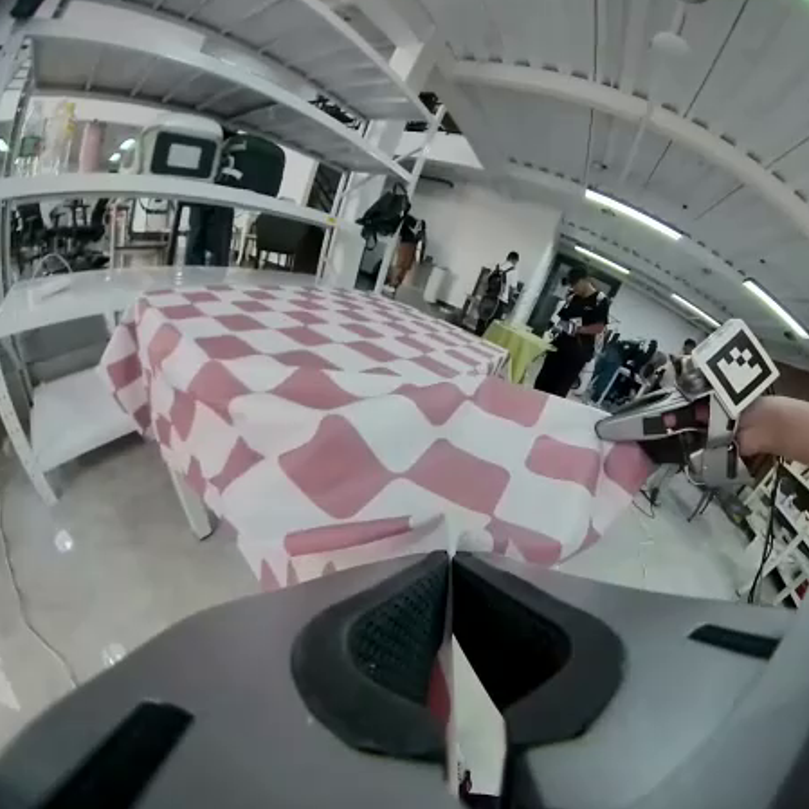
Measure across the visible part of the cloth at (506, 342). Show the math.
Real size ≈ 46.0 cm
Endpoints: (488, 327), (531, 363)
Apparent size = √((531 - 488)² + (363 - 327)²) = 56 px
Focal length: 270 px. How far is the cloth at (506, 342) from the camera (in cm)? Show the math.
Depth = focal length · real size / apparent size = 270 · 46.0 / 56 = 221.8 cm
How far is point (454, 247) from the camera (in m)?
4.765
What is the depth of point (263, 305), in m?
0.480
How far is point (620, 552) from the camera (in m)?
1.386
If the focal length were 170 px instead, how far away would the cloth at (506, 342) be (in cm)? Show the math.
Depth = focal length · real size / apparent size = 170 · 46.0 / 56 = 139.6 cm
